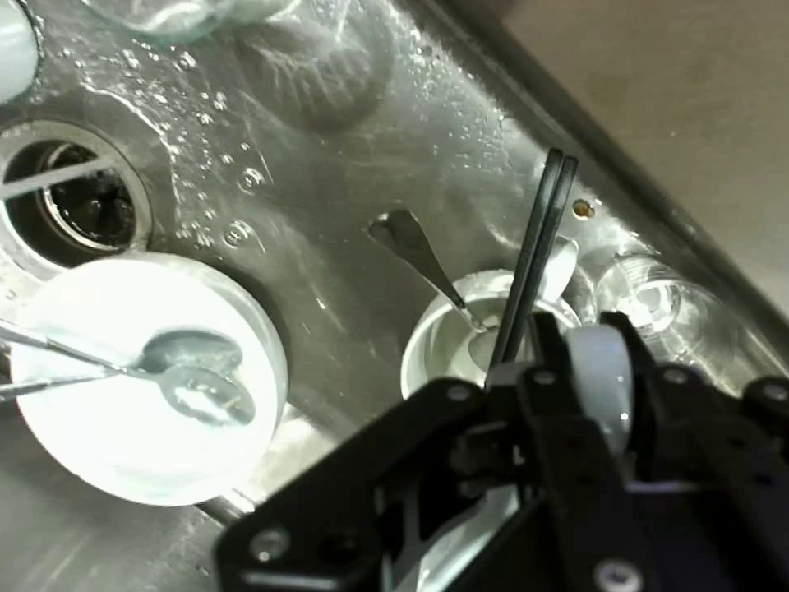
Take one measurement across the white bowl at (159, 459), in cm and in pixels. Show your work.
Actual size ≈ 16.5 cm
Opposite edges: (150, 254), (155, 504)
Size in the image = √((155 - 150)² + (504 - 254)²) = 250 px
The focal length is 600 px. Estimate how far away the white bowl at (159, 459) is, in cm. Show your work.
Depth = focal length × actual size / size in the image = 600 × 16.5 / 250 = 39.6 cm
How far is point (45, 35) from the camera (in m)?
0.363
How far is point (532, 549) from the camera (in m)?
0.083
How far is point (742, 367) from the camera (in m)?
0.396
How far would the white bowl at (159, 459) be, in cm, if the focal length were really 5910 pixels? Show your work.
Depth = focal length × actual size / size in the image = 5910 × 16.5 / 250 = 390.1 cm
